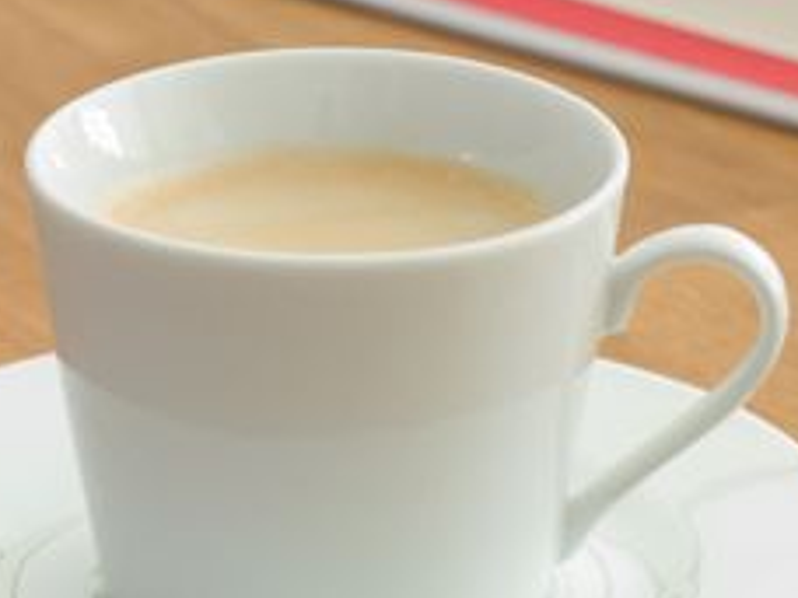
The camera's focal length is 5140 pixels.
Tell me the distance from the camera to the cup handle at <712, 400>.
Looking through the camera, the cup handle at <712, 400> is about 0.721m away.
Edge to edge, how wide is the cup handle at <712, 400>?
In reality, the cup handle at <712, 400> is 0.023m wide.
depth of the cup rim at <327, 257>
The camera sees the cup rim at <327, 257> at a depth of 0.675m.
Depth to the white coffee cup at <344, 365>, please.
The camera is separated from the white coffee cup at <344, 365> by 0.680m.
